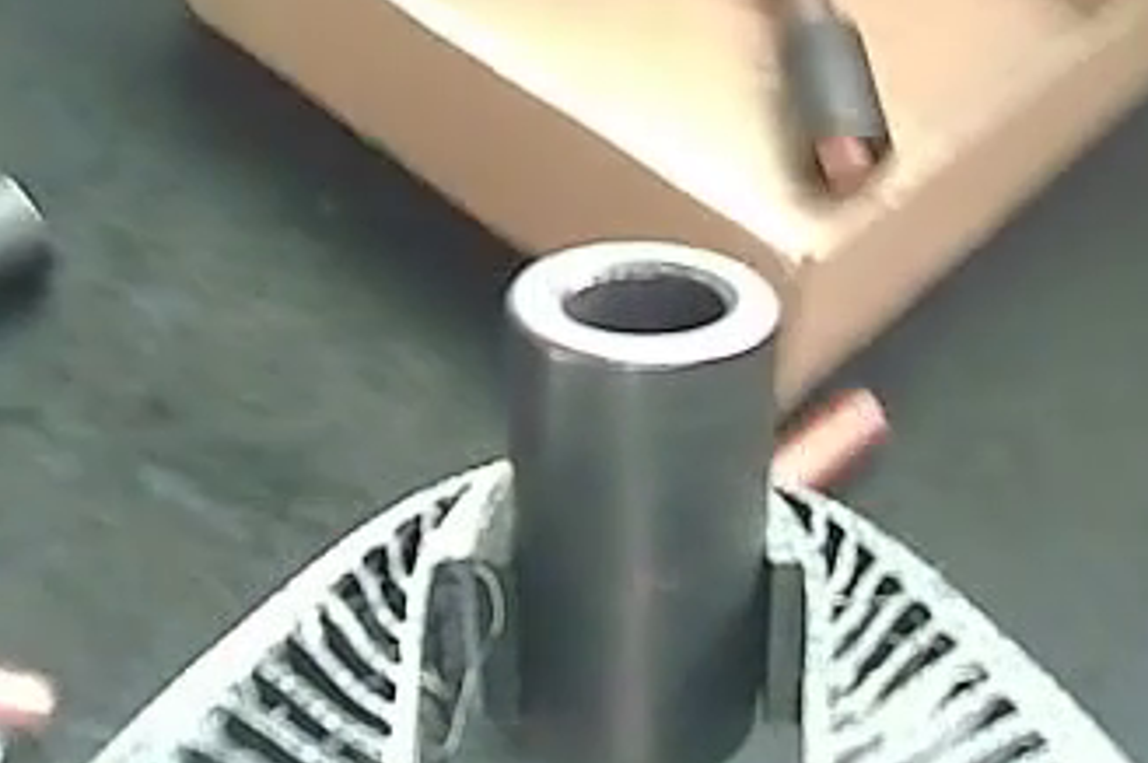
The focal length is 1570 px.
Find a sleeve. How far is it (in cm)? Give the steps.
Position in the image: (645, 453)
Edge pixels: (517, 511), (766, 513)
Size in pixels = sqrt((766 - 517)^2 + (513 - 511)^2) = 249 px
Real size: about 1.9 cm
Depth = focal length * real size / size in pixels = 1570 * 1.9 / 249 = 12.0 cm
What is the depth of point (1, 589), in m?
0.23
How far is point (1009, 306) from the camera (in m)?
0.29
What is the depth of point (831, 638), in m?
0.11
